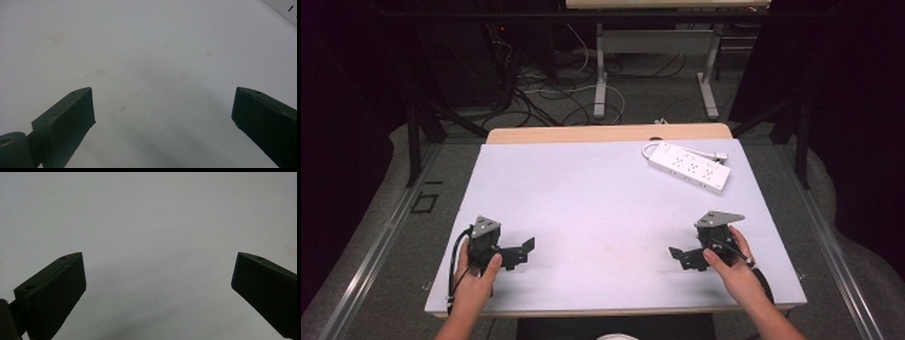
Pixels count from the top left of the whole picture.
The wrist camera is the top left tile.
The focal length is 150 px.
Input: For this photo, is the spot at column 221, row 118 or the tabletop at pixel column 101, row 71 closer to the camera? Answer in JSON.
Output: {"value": "spot at column 221, row 118"}
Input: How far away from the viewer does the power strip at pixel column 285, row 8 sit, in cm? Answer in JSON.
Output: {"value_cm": 18.9}
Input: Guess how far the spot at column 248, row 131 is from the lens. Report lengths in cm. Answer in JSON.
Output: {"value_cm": 8.3}
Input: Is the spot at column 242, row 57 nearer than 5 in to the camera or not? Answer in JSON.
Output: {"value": false}
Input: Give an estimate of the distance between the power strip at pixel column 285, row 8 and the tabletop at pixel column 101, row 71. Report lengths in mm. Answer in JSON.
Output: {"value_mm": 237}
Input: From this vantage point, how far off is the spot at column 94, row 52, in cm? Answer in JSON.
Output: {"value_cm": 18.1}
